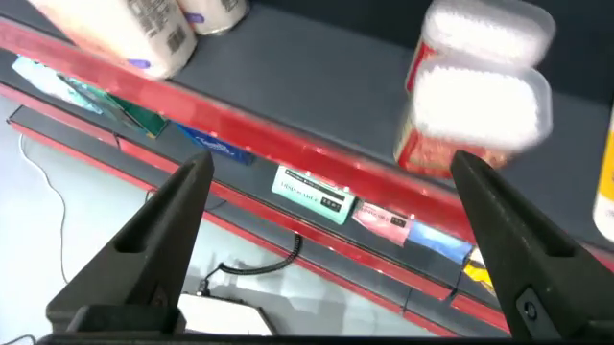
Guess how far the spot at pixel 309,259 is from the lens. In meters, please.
~0.979 m
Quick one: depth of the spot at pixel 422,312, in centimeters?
~88.6 cm
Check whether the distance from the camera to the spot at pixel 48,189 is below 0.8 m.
no
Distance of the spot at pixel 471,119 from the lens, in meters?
~0.213 m
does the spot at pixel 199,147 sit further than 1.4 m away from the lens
no
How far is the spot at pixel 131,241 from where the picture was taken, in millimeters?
~83 mm
